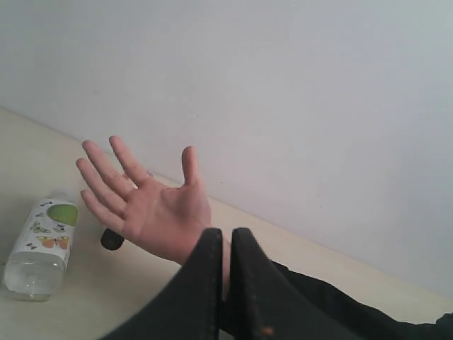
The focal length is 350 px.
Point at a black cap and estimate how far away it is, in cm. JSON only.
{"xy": [112, 239], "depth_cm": 48.7}
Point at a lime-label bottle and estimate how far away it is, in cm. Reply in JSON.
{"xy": [46, 241], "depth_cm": 41.3}
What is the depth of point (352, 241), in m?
0.723
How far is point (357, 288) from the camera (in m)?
0.653
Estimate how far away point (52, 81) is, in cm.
77.8
